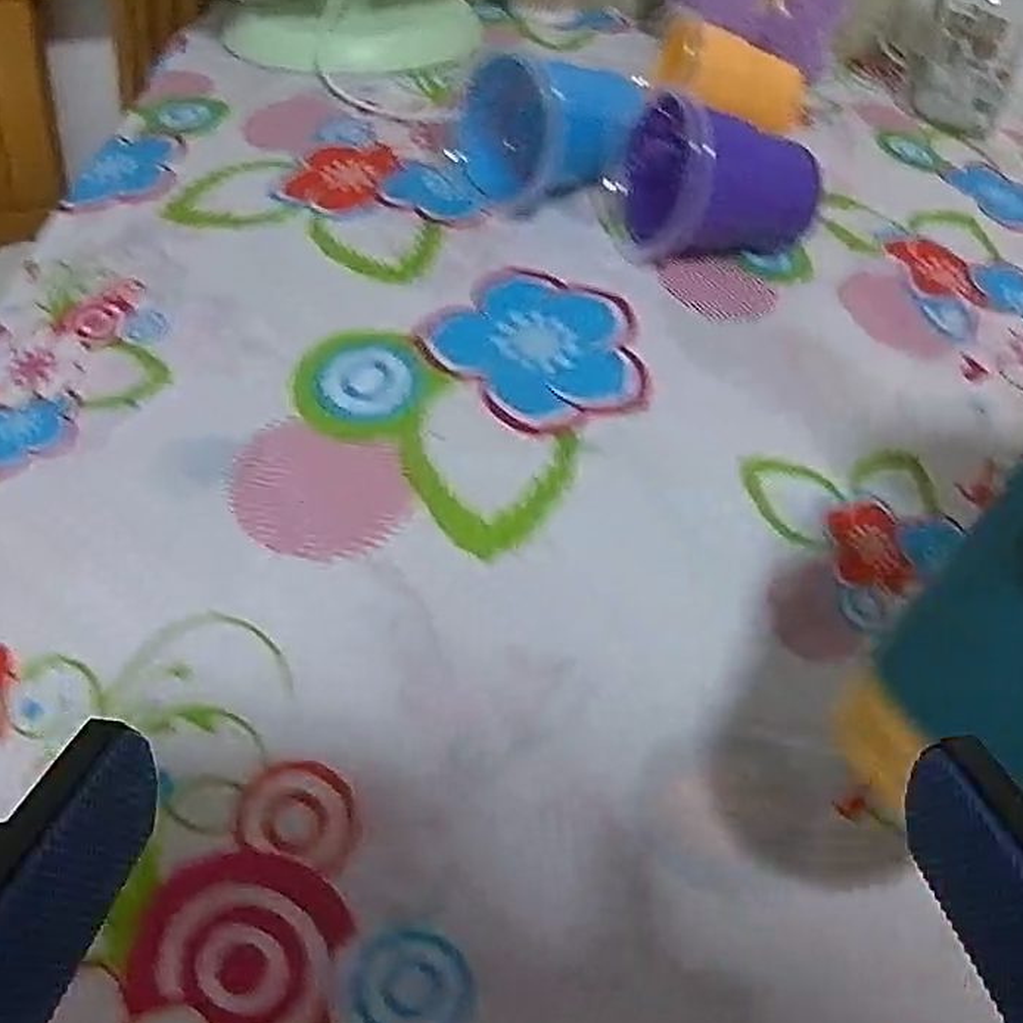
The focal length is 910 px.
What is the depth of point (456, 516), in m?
0.275
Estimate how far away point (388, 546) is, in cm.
26.3
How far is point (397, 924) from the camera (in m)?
0.185
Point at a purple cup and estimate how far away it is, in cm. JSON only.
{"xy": [700, 182], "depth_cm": 34.4}
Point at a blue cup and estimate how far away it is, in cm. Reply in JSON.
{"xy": [544, 128], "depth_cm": 37.8}
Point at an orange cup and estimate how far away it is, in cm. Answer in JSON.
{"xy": [700, 62], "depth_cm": 44.1}
